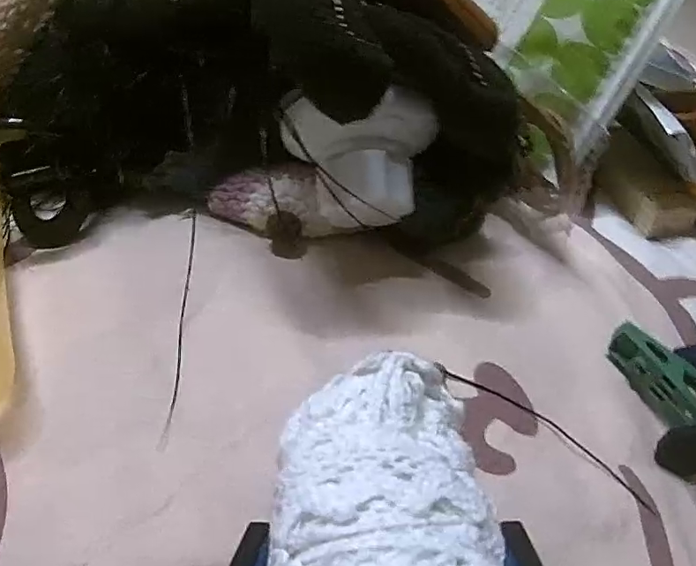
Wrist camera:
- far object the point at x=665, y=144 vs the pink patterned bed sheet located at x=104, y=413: the point at x=665, y=144
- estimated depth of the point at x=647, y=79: 0.26 m
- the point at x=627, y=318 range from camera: 0.18 m
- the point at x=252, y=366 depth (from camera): 0.15 m
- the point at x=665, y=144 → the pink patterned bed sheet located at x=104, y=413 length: 0.23 m
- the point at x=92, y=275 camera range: 0.17 m
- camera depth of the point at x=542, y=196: 0.19 m
